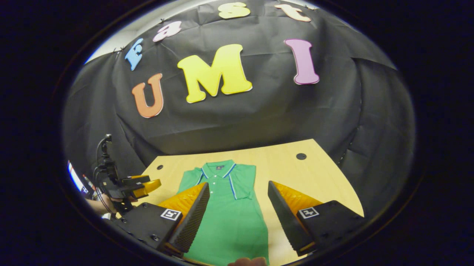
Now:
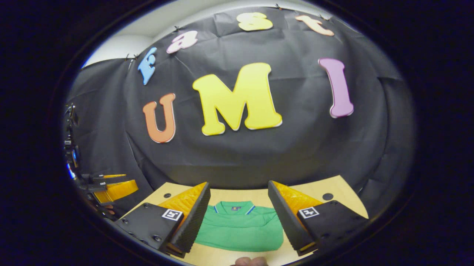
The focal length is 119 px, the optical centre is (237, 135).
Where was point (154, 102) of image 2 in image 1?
[143, 83]
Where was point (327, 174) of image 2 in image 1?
[300, 137]
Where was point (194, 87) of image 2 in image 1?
[178, 66]
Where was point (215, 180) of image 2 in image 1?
[200, 144]
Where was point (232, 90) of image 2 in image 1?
[210, 65]
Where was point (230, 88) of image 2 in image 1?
[209, 64]
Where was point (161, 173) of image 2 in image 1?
[152, 147]
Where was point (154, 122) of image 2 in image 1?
[143, 100]
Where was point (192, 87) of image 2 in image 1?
[177, 66]
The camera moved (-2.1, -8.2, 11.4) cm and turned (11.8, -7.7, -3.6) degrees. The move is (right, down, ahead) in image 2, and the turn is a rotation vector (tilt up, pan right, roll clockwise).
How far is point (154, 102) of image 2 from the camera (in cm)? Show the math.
Same point in image 1: (143, 83)
Lens distortion: too large to triangulate
Estimated depth: about 56.6 cm
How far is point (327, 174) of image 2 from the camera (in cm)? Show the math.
Same point in image 1: (300, 137)
Lens distortion: too large to triangulate
Estimated depth: about 48.5 cm
